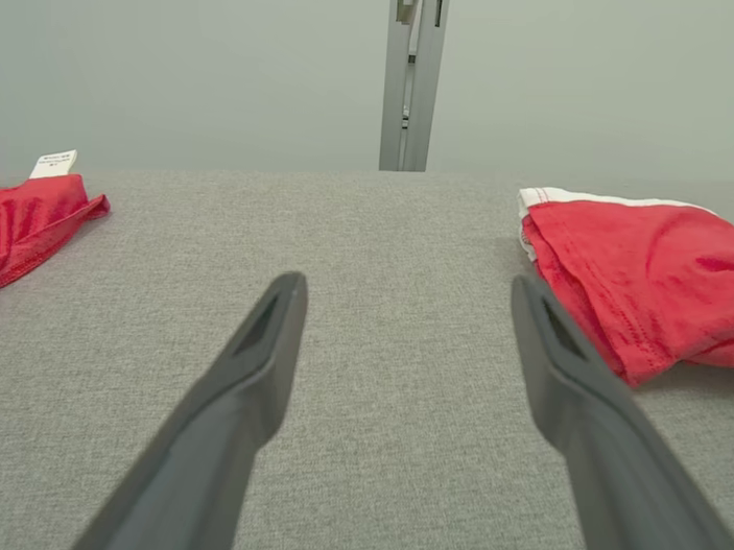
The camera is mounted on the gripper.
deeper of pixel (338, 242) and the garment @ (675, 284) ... Pixel (338, 242)
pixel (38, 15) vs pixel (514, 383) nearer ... Pixel (514, 383)
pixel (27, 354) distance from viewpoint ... 10.2 inches
